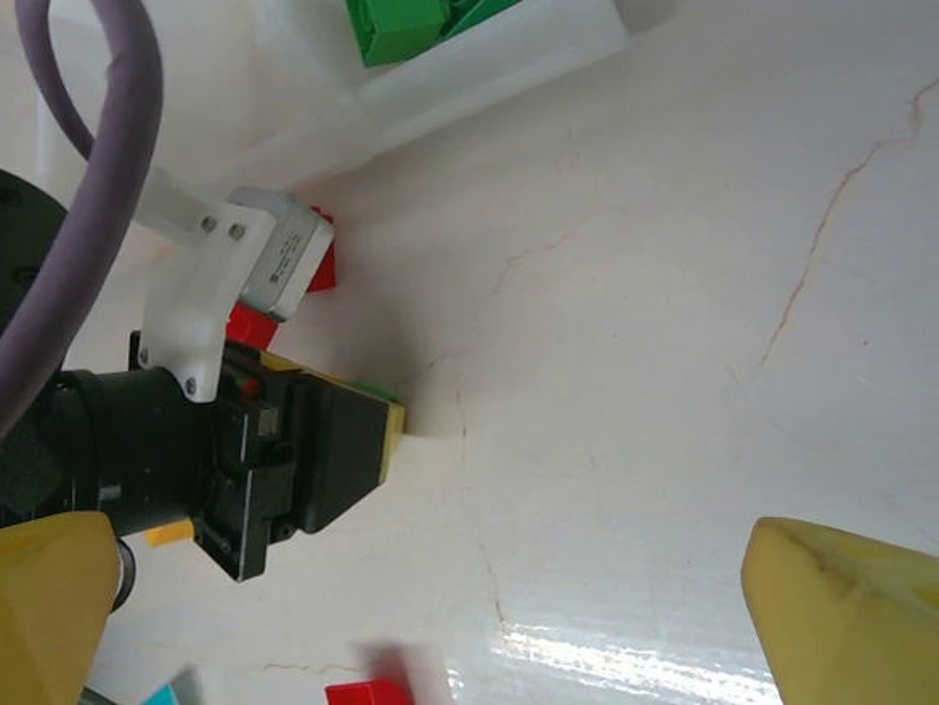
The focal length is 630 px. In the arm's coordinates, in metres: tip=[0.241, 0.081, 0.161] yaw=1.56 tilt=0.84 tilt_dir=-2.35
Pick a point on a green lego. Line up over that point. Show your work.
Green lego: pixel (398, 13)
Going straight down, the gripper lands at: (712, 448)
Gap right in the image ~ -0.097 m
Gap up in the image ~ 0.165 m
Image right, in the arm's axes = (cos(yaw), sin(yaw)) = (cos(1.56), sin(1.56)) = (0.011, 1.000)
Image up, in the arm's axes = (-sin(yaw), cos(yaw)) = (-1.000, 0.011)
Move = gap right * image right + gap up * image up = -0.097 * (0.011, 1.000) + 0.165 * (-1.000, 0.011) = (-0.166, -0.095) m
Goal = tip + move = (0.241, 0.081) + (-0.166, -0.095) = (0.075, -0.014) m
Length of the move = sqrt((-0.166)**2 + (-0.095)**2) = 0.191 m
Lined up to begin with (within 0.02 m)? 0.191 >= 0.02, so no
